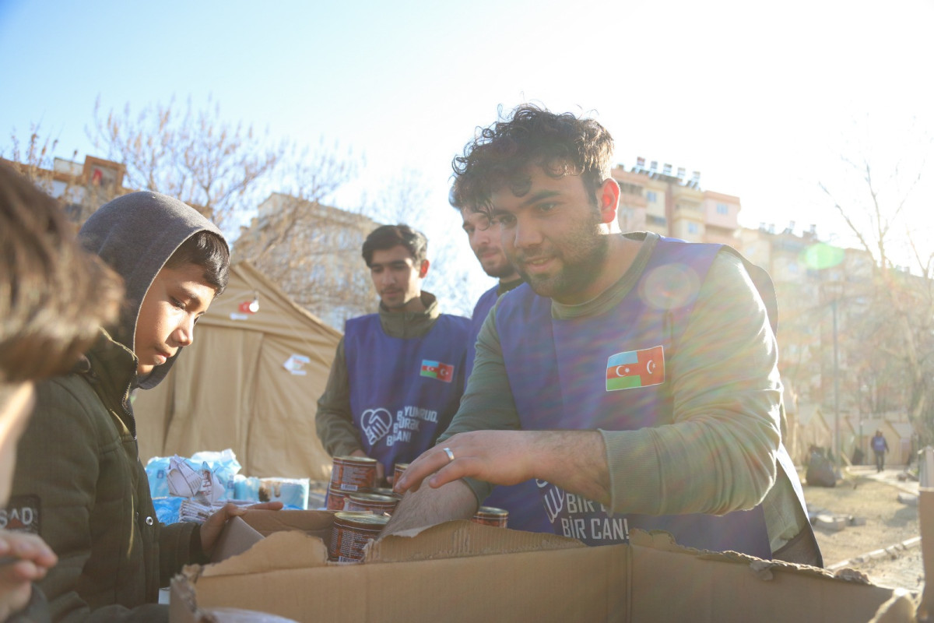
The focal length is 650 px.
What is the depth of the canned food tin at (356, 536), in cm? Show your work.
Opposite edges: (333, 519), (389, 519)
Actual size ~ 13.3 cm
Size in the image = 389 - 333 = 56 px
Depth = focal length * actual size / size in the image = 650 * 13.3 / 56 = 154.4 cm
